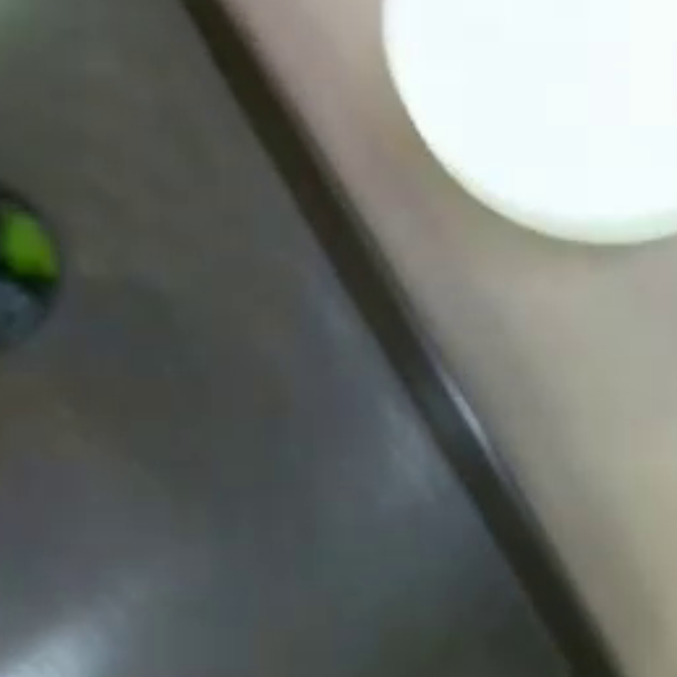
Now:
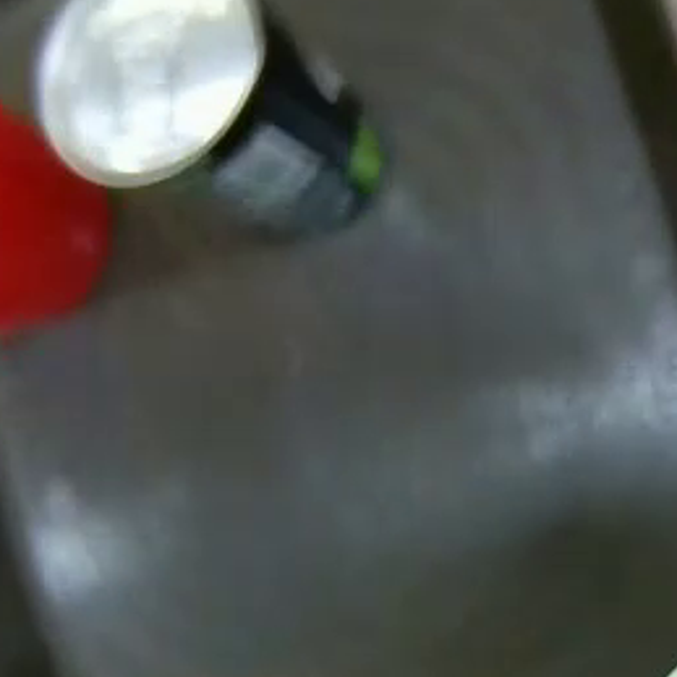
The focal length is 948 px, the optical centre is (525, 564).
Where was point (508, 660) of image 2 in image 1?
[285, 668]
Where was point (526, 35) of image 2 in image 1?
[156, 86]
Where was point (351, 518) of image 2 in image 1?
[112, 572]
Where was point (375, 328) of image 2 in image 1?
[85, 396]
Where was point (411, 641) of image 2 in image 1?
[195, 670]
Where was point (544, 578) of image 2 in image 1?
[295, 585]
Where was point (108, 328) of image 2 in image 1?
out of view
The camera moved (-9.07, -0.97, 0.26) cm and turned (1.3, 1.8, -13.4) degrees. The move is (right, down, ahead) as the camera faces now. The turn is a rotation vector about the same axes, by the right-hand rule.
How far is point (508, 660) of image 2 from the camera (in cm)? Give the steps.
Same point in image 1: (285, 668)
Lens distortion: small
Without the rotation = (285, 668) rotated by (-1.3, -1.8, 13.4) degrees = (232, 628)
Disparity in x = 232 − 508 = -276 px
Pixels from centre = 232 − 525 = -293 px
Depth = (focal length × move right − pixels from centre × move ahead) / disparity = (948 × (-9.07) − (-293) × 0.26) / (-276) = (-8598.36 − (-76.18)) / (-276) = -8522.18 / (-276) = 30.9 cm
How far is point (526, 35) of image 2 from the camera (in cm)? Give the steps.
Same point in image 1: (156, 86)
Lens distortion: too large to triangulate
Depth ≈ 26.6 cm
